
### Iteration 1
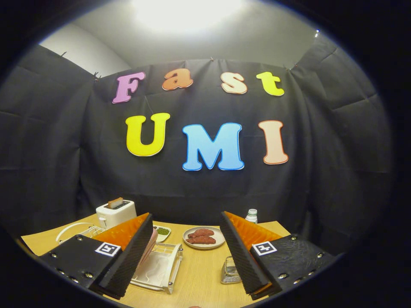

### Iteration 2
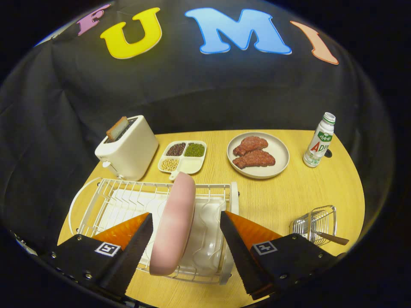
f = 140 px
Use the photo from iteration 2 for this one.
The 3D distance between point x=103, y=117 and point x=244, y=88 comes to 73.8 cm.
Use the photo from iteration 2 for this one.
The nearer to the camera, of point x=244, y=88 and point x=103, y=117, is point x=244, y=88.
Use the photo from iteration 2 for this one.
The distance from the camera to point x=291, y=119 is 54.1 cm.
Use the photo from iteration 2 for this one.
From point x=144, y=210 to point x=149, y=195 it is 5.8 cm.
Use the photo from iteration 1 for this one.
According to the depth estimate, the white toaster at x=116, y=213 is 44.9 cm from the camera.
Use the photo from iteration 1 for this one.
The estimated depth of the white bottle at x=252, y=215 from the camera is 47.5 cm.
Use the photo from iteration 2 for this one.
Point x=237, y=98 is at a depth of 52.5 cm.
